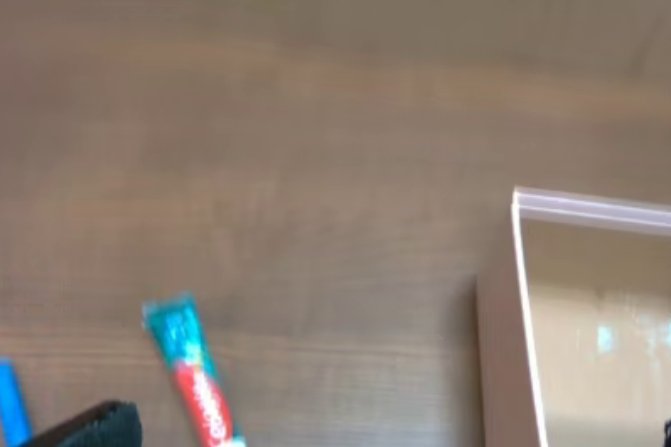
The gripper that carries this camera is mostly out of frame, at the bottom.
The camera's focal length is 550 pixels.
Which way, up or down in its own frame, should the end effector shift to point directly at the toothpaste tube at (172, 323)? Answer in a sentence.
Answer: To aim directly at the toothpaste tube at (172, 323), the end effector must shift, in its own frame, down.
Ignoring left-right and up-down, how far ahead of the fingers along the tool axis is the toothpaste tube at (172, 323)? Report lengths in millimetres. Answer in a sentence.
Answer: The fingertips would draw level with the toothpaste tube at (172, 323) after a forward move of 240 millimetres.
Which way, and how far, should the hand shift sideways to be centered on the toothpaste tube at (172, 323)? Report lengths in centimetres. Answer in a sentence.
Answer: Laterally, the toothpaste tube at (172, 323) lies away from the gripper tips by 15.4 centimetres left.
